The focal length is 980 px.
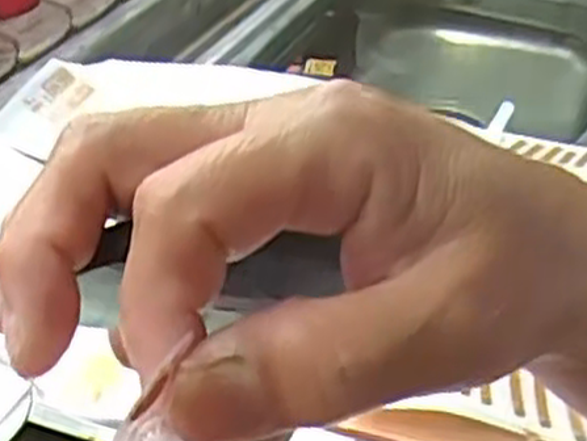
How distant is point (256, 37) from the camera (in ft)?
2.957

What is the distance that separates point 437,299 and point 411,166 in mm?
25

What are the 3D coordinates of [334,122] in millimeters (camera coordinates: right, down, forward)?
(7, -18, 182)

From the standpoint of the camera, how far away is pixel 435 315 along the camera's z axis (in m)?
0.177

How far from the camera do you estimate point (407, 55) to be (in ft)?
3.361

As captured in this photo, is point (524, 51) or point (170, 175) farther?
point (524, 51)

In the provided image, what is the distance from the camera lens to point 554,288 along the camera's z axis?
0.643 feet

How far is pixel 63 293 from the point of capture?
185 mm

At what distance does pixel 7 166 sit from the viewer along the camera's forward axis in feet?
2.167

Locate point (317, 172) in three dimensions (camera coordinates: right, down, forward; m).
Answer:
(0.004, -0.009, 0.180)

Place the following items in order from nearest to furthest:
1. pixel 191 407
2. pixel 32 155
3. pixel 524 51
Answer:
pixel 191 407 → pixel 32 155 → pixel 524 51

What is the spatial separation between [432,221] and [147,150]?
2.24 inches

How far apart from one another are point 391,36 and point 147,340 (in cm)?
91.6

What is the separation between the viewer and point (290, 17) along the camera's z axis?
2.996 feet

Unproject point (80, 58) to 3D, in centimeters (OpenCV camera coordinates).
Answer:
(-17.5, -13.3, 79.2)

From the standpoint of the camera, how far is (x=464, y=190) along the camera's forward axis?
18.5 cm

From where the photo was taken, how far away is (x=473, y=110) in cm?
91.0

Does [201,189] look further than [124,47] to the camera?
No

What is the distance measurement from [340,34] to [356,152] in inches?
33.79

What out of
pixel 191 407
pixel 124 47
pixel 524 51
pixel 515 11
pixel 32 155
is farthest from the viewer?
pixel 515 11

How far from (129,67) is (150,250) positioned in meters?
0.627

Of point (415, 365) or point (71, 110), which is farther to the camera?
point (71, 110)
